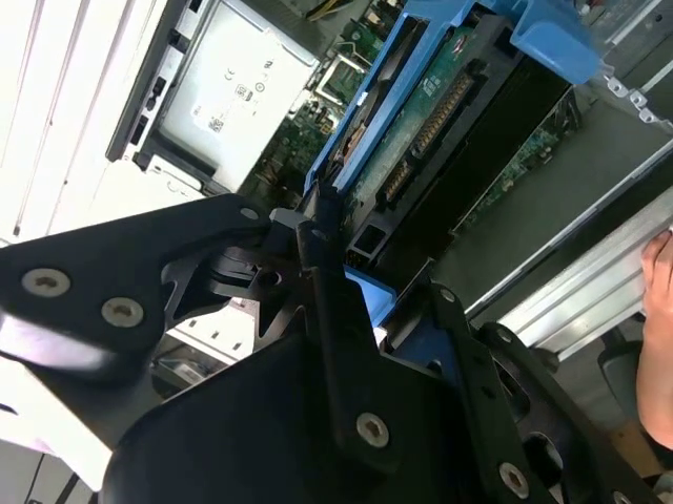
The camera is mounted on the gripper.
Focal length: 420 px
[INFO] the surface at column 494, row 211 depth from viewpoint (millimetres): 476
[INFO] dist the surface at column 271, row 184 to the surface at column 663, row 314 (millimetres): 512
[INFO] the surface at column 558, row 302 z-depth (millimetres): 585
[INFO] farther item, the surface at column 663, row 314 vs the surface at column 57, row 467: surface at column 57, row 467
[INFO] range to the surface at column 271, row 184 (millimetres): 421
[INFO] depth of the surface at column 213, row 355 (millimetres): 697
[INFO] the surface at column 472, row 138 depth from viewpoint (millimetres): 114
